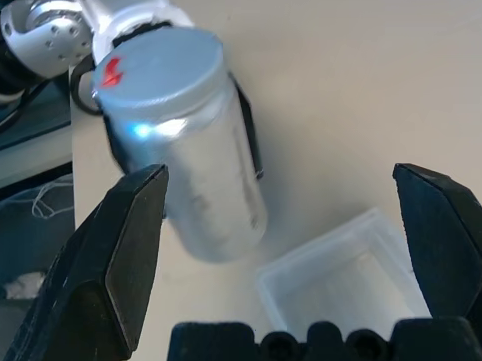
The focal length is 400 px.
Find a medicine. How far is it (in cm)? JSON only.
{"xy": [165, 90], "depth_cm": 14.2}
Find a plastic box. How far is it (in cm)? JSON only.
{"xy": [349, 279], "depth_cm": 27.3}
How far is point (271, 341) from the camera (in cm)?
6.1
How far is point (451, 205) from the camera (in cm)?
9.2
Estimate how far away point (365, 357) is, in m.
0.060
